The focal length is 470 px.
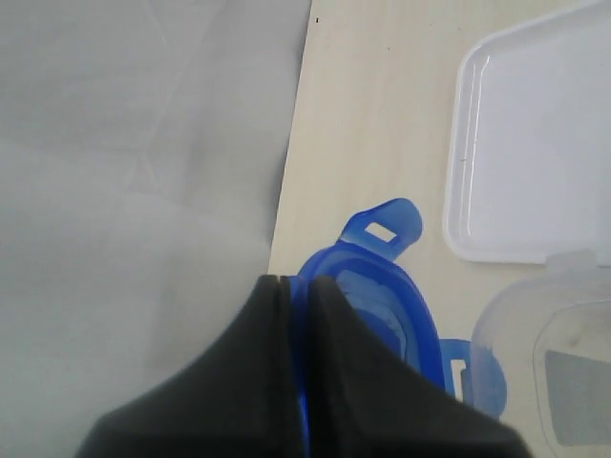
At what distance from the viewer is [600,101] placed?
323 mm

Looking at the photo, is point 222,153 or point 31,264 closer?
point 31,264

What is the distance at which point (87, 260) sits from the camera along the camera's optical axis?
468mm

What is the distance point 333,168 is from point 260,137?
0.12 m

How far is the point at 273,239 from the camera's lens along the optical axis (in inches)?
23.62

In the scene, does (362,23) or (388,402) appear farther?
(362,23)

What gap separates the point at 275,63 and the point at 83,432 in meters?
0.48

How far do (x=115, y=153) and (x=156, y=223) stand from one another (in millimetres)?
85

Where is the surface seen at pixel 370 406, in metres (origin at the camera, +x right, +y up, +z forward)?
(0.009, -0.026, 0.063)

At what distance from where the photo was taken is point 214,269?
554 mm

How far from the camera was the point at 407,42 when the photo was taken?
492mm

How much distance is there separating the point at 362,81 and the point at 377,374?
1.626 feet

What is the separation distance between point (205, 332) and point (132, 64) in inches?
12.11

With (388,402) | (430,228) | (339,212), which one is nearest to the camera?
(388,402)

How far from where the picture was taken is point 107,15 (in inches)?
19.44

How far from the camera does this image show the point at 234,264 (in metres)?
0.57

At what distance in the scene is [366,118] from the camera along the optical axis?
515 millimetres

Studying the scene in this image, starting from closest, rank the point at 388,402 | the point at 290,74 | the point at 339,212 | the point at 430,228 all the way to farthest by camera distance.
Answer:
the point at 388,402
the point at 430,228
the point at 339,212
the point at 290,74

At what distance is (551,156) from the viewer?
341 mm

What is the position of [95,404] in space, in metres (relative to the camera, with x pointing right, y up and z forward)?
(-0.203, -0.192, 0.465)

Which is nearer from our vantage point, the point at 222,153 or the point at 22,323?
the point at 22,323

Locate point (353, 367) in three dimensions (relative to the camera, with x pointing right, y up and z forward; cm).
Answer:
(0.8, -2.5, 7.5)

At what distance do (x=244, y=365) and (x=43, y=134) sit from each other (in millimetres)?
454
